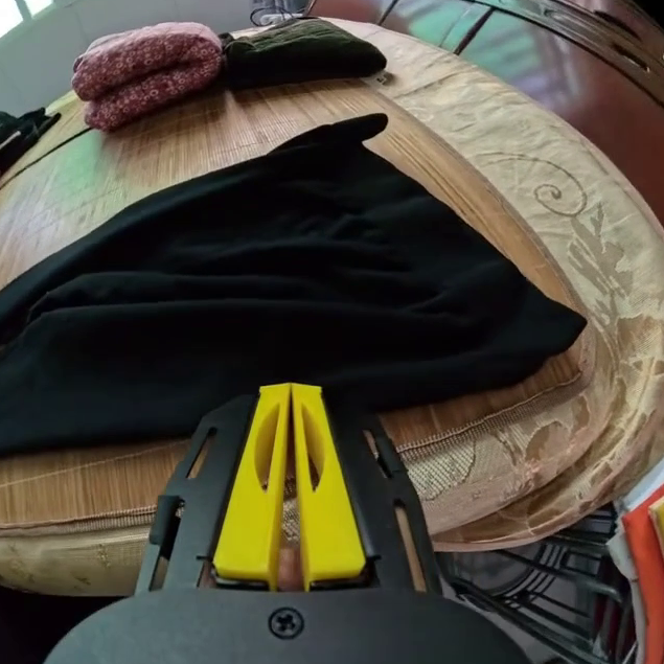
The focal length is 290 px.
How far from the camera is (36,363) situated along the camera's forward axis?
16.4cm

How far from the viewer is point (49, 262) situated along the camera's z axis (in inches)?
8.26

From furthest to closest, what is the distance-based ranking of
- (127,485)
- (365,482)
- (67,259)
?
(67,259)
(127,485)
(365,482)

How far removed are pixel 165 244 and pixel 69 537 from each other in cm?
25.3

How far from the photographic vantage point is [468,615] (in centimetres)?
3.6

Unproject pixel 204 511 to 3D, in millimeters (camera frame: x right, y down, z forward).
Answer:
(-31, 44, 58)

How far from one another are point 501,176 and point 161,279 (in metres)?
0.389

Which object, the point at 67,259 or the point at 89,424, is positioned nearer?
the point at 89,424

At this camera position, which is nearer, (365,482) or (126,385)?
(365,482)

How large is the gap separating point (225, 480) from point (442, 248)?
230 mm

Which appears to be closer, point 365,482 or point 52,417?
point 365,482

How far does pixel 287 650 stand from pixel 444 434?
16.5cm

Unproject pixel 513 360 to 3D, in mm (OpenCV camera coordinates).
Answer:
(125, 13, 180)

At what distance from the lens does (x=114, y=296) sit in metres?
0.190

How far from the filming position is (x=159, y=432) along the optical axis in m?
0.157

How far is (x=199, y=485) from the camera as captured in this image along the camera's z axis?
65 millimetres

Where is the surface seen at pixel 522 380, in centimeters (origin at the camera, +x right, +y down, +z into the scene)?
(14.0, 2.8, 18.9)

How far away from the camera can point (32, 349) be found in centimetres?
16.6

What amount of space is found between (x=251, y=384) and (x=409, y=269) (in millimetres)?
144

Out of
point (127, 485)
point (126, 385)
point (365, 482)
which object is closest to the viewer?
point (365, 482)

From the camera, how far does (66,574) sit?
0.360ft

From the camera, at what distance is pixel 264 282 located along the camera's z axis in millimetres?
209

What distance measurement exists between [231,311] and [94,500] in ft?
0.546
